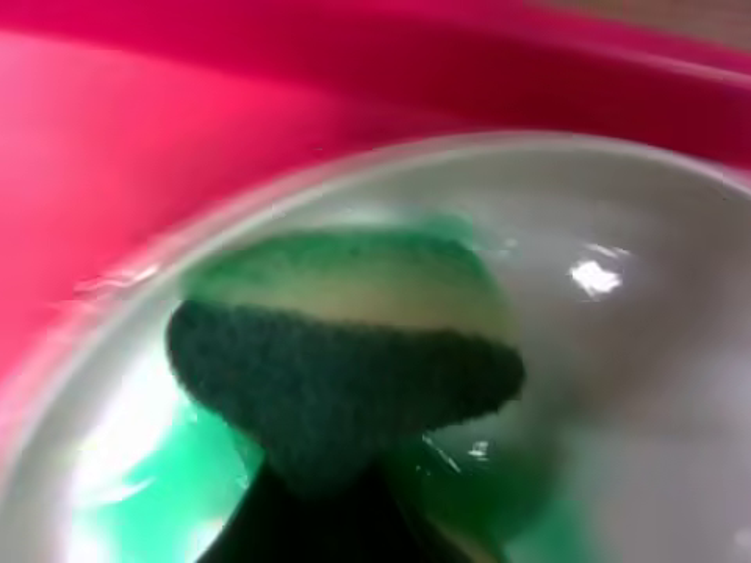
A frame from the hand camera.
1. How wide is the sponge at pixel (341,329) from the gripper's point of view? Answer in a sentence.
A grasp on the sponge at pixel (341,329) requires a jaw opening of about 5.5 centimeters.
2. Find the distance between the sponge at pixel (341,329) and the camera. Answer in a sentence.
The distance between the lens and the sponge at pixel (341,329) is 8.5 centimeters.
